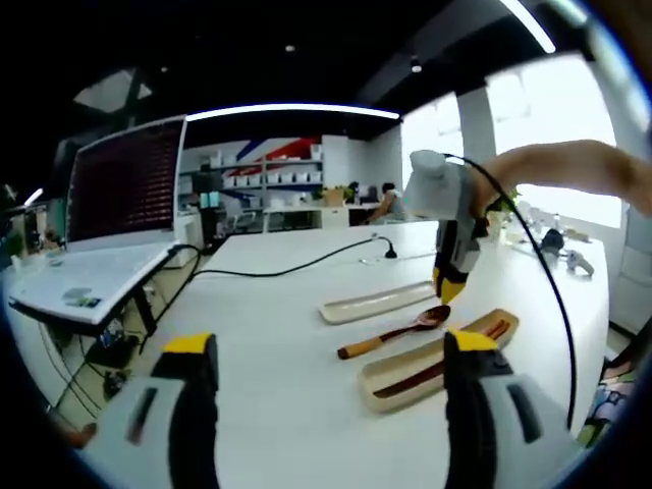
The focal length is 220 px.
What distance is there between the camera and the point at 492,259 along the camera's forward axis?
0.536 meters

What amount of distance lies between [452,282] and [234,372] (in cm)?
28.3

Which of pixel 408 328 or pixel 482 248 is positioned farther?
pixel 482 248

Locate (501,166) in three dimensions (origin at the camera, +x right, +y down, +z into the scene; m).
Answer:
(0.190, -0.084, 0.172)

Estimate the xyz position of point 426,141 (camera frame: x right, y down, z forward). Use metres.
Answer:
(1.742, -1.862, 3.363)

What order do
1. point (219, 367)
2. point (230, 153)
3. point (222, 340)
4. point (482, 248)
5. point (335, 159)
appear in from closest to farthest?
point (219, 367) < point (222, 340) < point (482, 248) < point (230, 153) < point (335, 159)

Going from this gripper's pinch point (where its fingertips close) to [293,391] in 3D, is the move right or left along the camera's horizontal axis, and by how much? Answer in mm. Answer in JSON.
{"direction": "left", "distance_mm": 35}

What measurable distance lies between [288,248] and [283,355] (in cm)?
53.2

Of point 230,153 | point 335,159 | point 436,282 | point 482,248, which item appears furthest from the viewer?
point 335,159

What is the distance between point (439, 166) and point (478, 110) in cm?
318.8

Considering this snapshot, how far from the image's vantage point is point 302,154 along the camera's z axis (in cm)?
493.0

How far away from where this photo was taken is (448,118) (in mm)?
2690

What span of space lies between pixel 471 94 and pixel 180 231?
4.788 meters

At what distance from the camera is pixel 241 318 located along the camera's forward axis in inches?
11.88

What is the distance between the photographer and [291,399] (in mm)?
160

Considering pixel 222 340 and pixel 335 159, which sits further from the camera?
pixel 335 159

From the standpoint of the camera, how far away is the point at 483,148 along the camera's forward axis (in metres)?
2.136

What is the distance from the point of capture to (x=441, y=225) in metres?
0.269

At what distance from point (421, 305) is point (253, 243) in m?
0.685

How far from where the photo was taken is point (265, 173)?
181.50 inches

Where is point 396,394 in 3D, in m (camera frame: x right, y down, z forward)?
(0.062, 0.146, 0.159)

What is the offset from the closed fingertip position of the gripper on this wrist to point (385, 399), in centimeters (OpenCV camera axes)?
(5.2, 9.7, 3.0)

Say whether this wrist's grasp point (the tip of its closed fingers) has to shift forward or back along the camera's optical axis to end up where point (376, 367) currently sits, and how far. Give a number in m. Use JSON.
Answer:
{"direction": "forward", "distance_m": 0.063}

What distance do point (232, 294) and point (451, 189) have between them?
0.401 m

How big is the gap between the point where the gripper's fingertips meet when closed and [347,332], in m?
0.167

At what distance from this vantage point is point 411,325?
0.878 feet

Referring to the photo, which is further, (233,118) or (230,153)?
(230,153)
